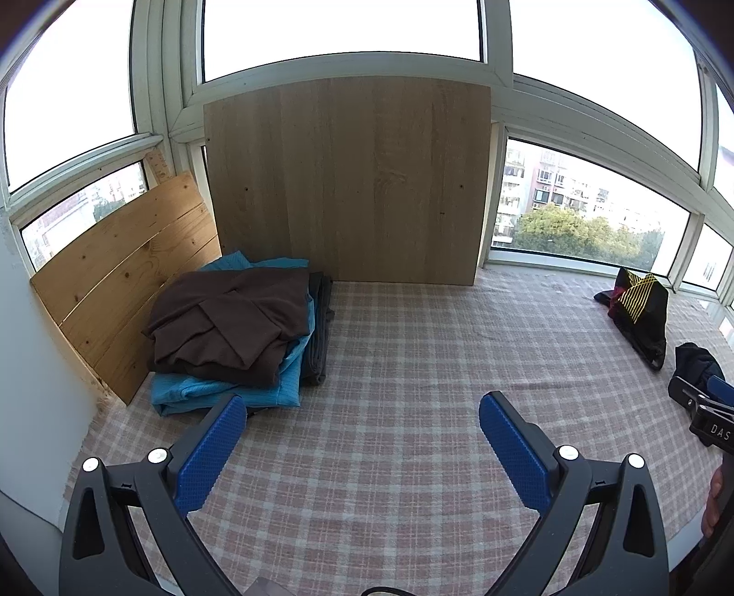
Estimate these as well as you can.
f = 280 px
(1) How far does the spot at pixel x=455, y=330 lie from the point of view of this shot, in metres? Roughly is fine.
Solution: 0.47m
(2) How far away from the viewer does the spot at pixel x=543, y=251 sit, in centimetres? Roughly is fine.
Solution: 64cm
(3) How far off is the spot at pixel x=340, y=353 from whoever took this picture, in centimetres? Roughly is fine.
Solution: 44cm
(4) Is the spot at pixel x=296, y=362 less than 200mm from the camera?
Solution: nope
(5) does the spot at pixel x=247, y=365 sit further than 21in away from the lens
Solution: nope
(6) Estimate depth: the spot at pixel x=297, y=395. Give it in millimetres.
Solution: 330mm
